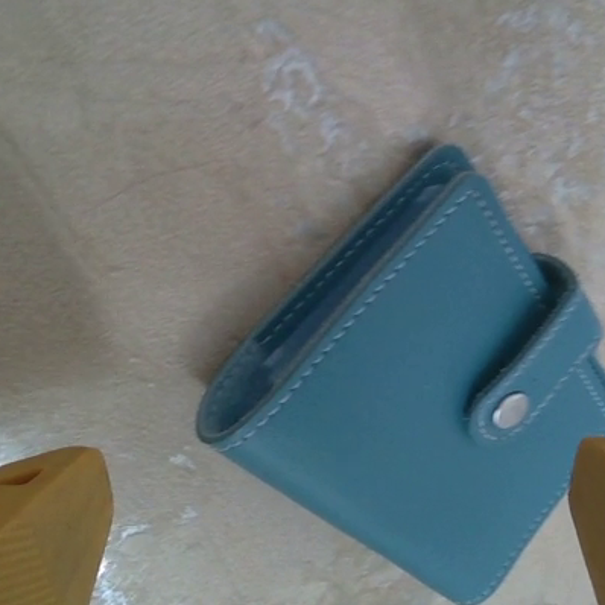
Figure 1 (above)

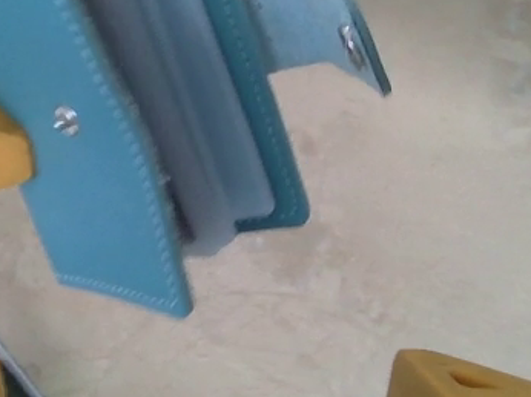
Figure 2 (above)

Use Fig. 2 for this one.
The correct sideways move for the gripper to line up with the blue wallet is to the left.
